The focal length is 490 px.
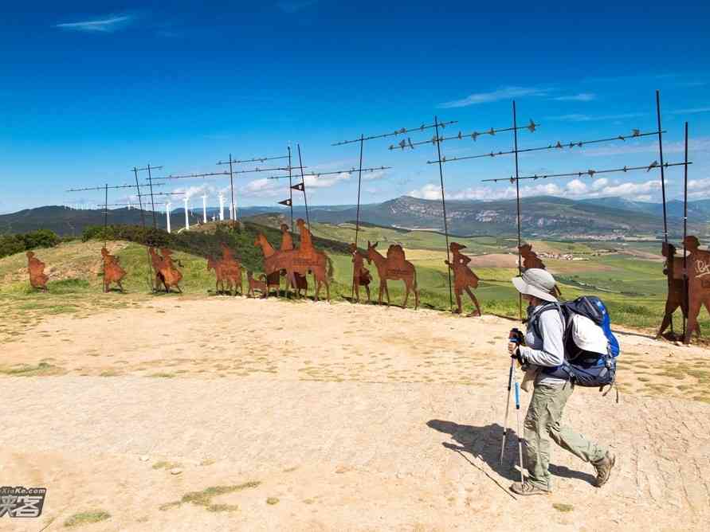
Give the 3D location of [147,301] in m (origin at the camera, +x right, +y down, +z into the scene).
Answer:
(-8.87, 1.53, 20.91)

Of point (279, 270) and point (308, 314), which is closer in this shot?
point (308, 314)

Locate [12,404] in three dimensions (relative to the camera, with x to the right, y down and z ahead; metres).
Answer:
(-6.09, 2.46, 8.64)

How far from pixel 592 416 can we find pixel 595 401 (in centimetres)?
72

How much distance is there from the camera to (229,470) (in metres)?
6.11

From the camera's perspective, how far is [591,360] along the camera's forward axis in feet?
16.7

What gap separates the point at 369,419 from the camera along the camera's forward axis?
760 centimetres

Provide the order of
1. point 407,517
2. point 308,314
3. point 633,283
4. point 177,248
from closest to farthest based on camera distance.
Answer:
point 407,517, point 308,314, point 177,248, point 633,283

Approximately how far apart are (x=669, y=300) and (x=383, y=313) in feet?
28.4

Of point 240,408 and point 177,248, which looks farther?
point 177,248

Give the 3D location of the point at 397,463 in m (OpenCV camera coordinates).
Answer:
(0.52, 2.46, 6.12)

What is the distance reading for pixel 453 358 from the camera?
11.5 metres

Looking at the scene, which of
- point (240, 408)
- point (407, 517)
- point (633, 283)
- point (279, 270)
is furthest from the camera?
point (633, 283)

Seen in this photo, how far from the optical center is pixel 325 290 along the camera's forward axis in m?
23.3

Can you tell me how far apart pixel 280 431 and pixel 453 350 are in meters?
6.19

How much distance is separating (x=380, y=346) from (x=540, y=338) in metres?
8.10

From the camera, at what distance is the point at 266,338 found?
14.1m

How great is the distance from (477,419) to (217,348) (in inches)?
302

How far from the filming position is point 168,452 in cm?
667

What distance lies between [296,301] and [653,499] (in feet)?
53.3

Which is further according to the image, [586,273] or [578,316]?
[586,273]

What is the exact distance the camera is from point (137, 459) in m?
6.49

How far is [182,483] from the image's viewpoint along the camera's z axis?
578 cm
